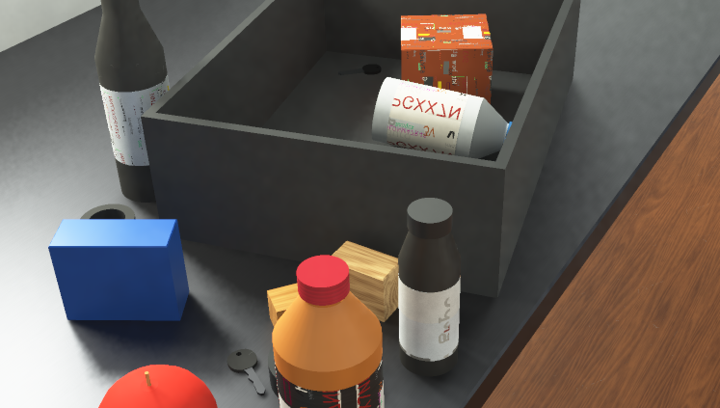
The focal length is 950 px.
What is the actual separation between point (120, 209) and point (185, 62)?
341 millimetres

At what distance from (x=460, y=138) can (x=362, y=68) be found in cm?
24.7

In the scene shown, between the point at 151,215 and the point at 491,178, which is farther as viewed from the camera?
the point at 151,215

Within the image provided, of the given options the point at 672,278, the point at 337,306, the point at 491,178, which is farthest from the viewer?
the point at 672,278

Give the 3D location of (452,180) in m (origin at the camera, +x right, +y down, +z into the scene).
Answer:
(0.069, -0.017, 0.710)

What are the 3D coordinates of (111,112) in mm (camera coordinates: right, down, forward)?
(-220, -81, 842)

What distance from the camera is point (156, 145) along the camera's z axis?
2.581 ft

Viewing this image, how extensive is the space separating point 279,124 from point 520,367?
3.168 feet

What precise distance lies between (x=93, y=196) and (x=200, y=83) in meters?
0.157

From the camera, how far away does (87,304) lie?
740 mm

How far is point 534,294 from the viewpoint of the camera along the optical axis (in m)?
0.759

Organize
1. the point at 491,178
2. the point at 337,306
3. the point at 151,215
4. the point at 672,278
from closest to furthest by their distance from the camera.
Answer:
the point at 337,306, the point at 491,178, the point at 151,215, the point at 672,278

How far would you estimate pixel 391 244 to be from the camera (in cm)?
76.2

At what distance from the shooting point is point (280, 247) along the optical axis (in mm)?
803

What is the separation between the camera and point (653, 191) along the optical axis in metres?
2.265

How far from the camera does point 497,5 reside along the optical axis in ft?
3.414

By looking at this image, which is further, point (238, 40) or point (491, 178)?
point (238, 40)

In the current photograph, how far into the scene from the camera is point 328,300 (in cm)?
53.6

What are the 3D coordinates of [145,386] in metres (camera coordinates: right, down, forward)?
(-0.132, 0.112, 0.586)

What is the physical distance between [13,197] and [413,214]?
456 mm

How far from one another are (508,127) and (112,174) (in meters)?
0.385

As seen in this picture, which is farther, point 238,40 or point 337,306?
point 238,40

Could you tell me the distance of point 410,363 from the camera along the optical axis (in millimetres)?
687
